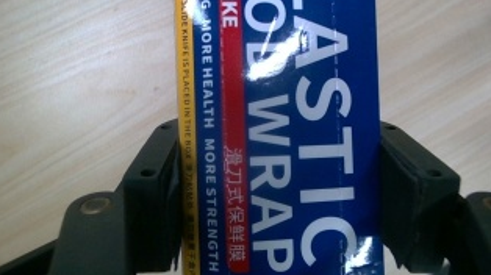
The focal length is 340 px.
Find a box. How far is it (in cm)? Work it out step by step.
Location: (275, 24)
Opposite edges: (179, 123), (378, 118)
Size in pixels = √((378 - 179)² + (123 - 118)²) = 199 px
True size ≈ 5.1 cm
Distance from the camera = focal length × true size / size in pixels = 340 × 5.1 / 199 = 8.7 cm
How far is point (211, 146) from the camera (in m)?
0.084
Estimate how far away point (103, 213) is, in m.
0.065
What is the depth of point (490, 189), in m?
0.283
